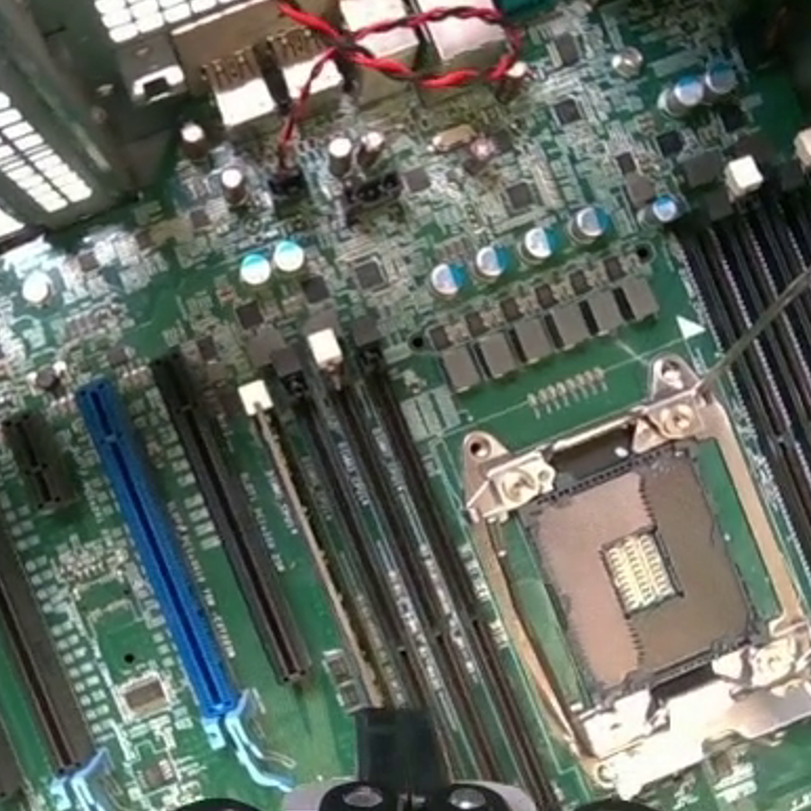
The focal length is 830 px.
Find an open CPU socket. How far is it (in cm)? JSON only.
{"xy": [639, 574], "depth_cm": 22.4}
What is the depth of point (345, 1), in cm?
19.4
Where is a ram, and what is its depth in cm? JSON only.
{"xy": [307, 541], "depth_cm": 22.0}
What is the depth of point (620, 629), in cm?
22.2
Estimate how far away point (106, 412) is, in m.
0.21
